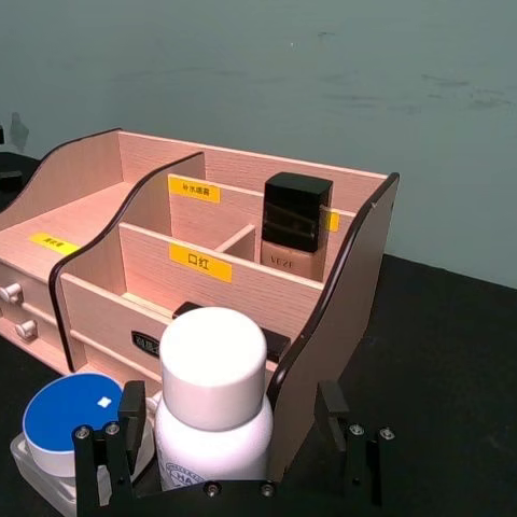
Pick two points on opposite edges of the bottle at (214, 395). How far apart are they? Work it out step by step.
Actual size ≈ 3.5 cm
Edge pixels: (160, 401), (264, 391)
Size in pixels = √((264 − 160)² + (401 − 391)²) = 104 px
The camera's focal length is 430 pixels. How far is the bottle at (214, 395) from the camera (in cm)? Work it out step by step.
Distance from the camera = focal length × actual size / size in pixels = 430 × 3.5 / 104 = 14.5 cm
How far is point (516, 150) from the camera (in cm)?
38.1
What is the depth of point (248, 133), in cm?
53.4
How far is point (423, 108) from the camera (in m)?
0.41
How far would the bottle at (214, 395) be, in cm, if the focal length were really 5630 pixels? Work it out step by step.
Distance from the camera = focal length × actual size / size in pixels = 5630 × 3.5 / 104 = 189.5 cm
